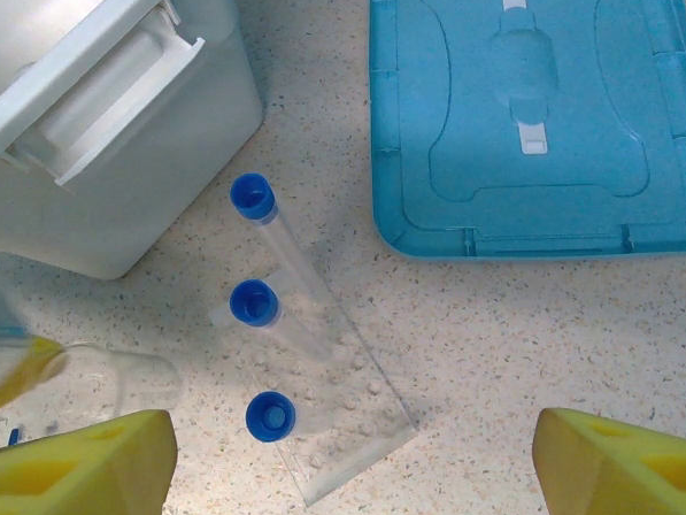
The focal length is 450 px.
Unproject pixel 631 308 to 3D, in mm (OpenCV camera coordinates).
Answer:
(193, 34, 296)

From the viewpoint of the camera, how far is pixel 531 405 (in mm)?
284

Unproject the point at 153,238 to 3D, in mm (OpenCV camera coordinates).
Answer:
(-145, -14, 344)

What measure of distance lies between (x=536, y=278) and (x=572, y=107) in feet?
0.463

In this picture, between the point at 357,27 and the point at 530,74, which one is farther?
the point at 357,27

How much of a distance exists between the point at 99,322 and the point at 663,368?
1.287 feet

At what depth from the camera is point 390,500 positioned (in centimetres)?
27.5

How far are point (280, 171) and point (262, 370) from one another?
15.4 centimetres

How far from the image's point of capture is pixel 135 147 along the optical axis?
269mm

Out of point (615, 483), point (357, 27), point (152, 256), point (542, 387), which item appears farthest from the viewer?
point (357, 27)

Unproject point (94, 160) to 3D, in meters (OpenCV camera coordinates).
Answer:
(-0.119, -0.047, 0.216)

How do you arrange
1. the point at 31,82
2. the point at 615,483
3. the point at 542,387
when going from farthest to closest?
1. the point at 542,387
2. the point at 31,82
3. the point at 615,483

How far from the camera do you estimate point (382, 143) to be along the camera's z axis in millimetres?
354

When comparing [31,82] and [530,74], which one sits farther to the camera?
[530,74]

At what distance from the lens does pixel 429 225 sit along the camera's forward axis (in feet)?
1.070

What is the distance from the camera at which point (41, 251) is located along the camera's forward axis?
10.73 inches

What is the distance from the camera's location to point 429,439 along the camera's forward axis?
0.933 feet

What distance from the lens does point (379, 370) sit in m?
0.301

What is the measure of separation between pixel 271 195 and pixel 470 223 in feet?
0.631

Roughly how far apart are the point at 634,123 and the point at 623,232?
0.297 ft

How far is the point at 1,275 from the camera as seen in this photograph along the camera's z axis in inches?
14.08

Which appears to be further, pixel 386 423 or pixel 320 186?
pixel 320 186

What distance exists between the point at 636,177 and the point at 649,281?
7.6cm
